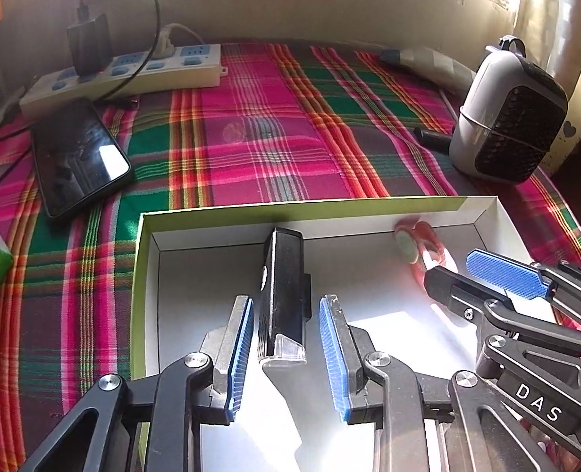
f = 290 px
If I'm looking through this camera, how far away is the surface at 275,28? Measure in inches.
about 14.4 in
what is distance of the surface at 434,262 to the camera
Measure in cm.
about 16.2 cm
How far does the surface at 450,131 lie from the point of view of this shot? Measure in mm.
about 296 mm
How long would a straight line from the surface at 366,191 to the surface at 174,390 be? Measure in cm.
about 18.7 cm
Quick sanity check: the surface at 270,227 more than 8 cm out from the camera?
yep
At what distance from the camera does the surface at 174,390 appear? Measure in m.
about 0.065 m
